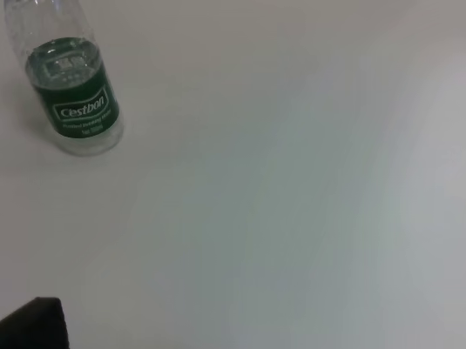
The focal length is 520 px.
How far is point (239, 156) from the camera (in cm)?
43.1
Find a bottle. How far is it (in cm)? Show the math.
Location: (55, 47)
Opposite edges: (32, 84), (101, 57)
Size in the image = √((101 − 32)² + (84 − 57)²) = 74 px
True size ≈ 4.8 cm
Distance from the camera = focal length × true size ÷ size in the image = 520 × 4.8 ÷ 74 = 33.7 cm
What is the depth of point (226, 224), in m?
0.389
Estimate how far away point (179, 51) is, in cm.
50.8
